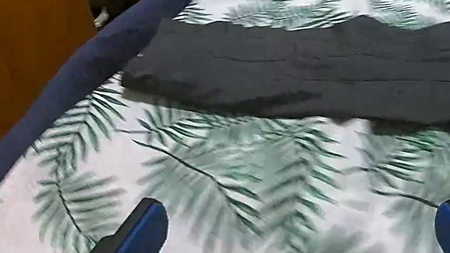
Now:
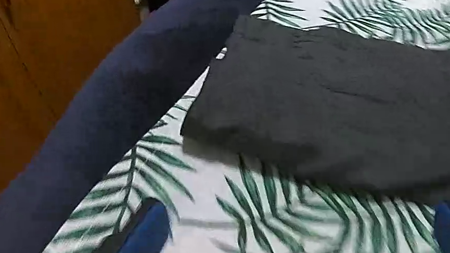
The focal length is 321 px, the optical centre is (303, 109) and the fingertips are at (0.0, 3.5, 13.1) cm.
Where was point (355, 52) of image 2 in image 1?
[233, 35]
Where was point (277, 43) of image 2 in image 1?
[186, 34]
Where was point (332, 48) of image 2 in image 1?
[219, 34]
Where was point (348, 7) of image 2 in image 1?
[243, 9]
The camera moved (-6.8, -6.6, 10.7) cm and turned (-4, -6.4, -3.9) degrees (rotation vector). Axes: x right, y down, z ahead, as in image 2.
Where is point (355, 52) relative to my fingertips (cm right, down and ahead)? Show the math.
Match in image 1: (233, 35)
Lens distortion: small
With the camera's turn undone = (233, 35) rotated by (4, 6.4, 3.9) degrees = (275, 9)
Parallax in x = 275 - 355 = -80 px
Pixels from centre = 275 - 303 = -28 px
Depth = (focal length * move right - pixels from centre * move ahead) / parallax = (321 * (-6.8) - (-28) * 10.7) / (-80) = (-2182.8 - (-299.6)) / (-80) = -1883.2 / (-80) = 23.5 cm
Right of the camera: about 3.9 cm
Down from the camera: about -4.3 cm
From the fingertips = (right, down, depth) - fingertips = (3.9, -4.3, 23.5) - (0.0, 3.5, 13.1) = (3.9, -7.8, 10.4) cm
Would closing now pinch that exact spot? no
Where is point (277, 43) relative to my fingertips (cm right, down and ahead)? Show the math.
Match in image 1: (186, 34)
Lens distortion: too large to triangulate
Depth: about 22.9 cm
Right of the camera = (x - centre x) * depth / focal length = (277 - 303) * 22.9 / 321 = -1.9 cm
Down from the camera = (y - centre y) * depth / focal length = (43 - 109) * 22.9 / 321 = -4.7 cm
From the fingertips = (right, down, depth) - fingertips = (-1.9, -4.7, 22.9) - (0.0, 3.5, 13.1) = (-1.9, -8.2, 9.8) cm
Would closing now pinch that exact spot? no
